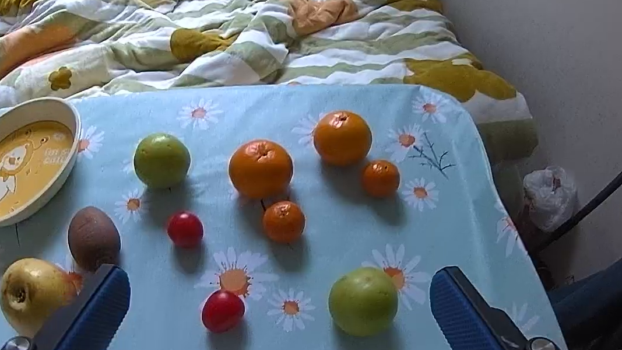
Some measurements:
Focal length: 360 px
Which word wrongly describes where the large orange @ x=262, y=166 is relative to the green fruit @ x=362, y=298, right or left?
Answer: right
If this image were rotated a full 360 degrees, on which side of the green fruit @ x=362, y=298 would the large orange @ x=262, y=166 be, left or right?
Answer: left
